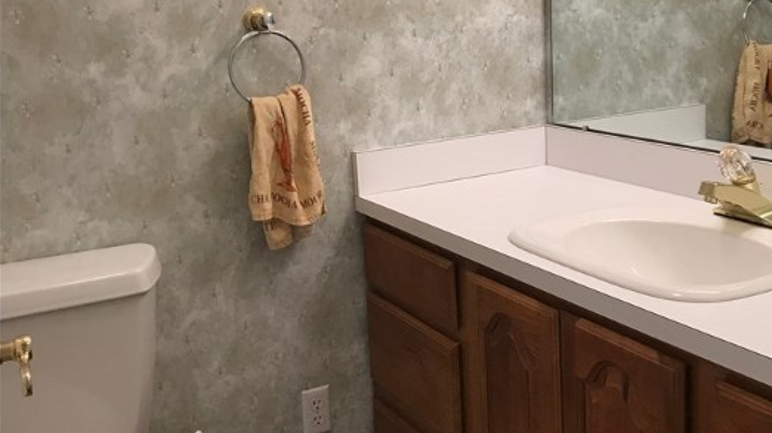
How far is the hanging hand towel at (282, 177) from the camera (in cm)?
196.9
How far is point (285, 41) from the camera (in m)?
1.93
